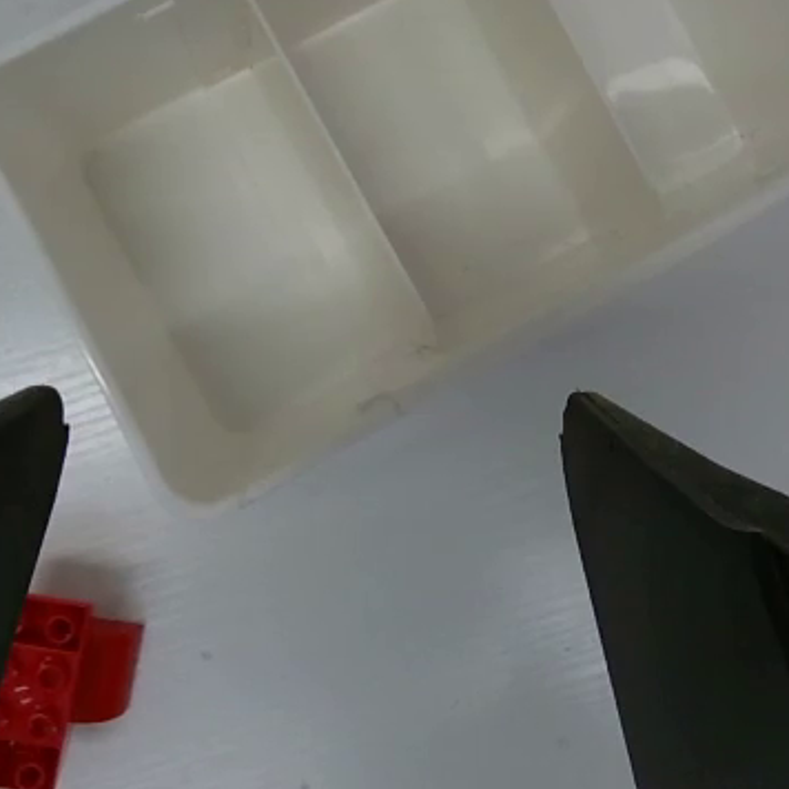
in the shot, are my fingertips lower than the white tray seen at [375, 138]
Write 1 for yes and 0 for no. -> 1
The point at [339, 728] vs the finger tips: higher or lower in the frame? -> lower
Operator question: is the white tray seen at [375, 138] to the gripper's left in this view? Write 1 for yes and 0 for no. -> 0
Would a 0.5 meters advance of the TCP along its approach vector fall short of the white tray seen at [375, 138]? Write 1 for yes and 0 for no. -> 0
